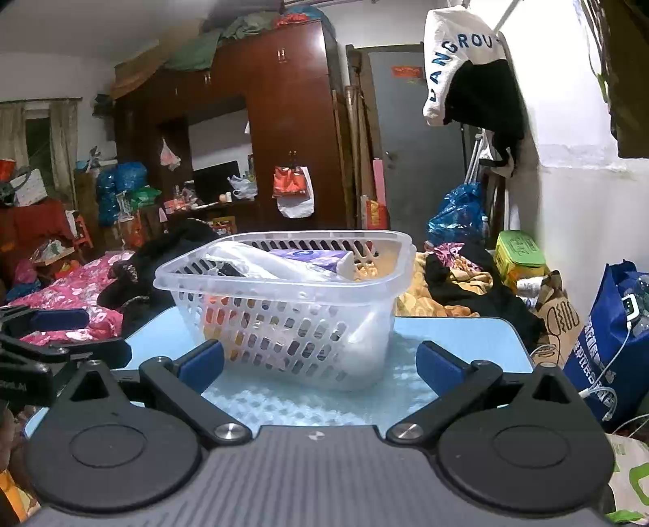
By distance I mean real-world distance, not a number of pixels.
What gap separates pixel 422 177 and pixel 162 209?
2.716m

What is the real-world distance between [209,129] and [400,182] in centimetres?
223.1

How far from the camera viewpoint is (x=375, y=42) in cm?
239.0

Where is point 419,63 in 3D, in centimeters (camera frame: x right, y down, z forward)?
(89.7, -188.7, 218.9)

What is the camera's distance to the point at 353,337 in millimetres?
269

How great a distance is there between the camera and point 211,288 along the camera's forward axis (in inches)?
11.10

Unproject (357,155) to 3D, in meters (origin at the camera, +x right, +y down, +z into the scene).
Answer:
(0.332, -1.050, 2.639)

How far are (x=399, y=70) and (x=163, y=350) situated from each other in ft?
9.354

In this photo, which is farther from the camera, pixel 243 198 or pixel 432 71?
pixel 243 198

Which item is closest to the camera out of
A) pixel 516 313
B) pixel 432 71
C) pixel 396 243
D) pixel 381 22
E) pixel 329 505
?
pixel 329 505

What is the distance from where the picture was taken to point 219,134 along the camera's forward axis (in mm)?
3065

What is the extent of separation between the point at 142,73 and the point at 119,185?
138.7 centimetres

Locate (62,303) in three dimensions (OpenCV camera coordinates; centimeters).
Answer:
(-131.0, 16.9, 111.3)

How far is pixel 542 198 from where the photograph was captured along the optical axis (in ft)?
3.154

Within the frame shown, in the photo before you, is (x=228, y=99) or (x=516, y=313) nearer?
(x=516, y=313)

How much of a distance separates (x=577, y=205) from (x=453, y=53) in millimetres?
777

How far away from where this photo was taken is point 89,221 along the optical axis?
2838 mm

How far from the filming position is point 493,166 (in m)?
1.236

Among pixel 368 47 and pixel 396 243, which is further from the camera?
pixel 368 47

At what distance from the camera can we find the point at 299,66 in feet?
7.158

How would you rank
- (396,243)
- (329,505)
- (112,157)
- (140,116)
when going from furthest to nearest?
(112,157) → (140,116) → (396,243) → (329,505)

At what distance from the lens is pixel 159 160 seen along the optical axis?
286.4cm

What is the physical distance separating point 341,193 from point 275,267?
2247 millimetres
